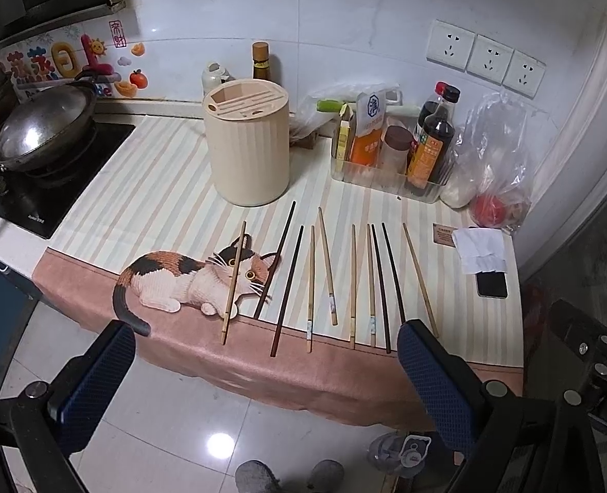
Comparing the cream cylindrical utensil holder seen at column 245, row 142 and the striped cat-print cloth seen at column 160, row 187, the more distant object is the striped cat-print cloth.
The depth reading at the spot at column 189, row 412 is 1.022 m.
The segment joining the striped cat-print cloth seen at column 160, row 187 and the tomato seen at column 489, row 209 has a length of 0.697 m.
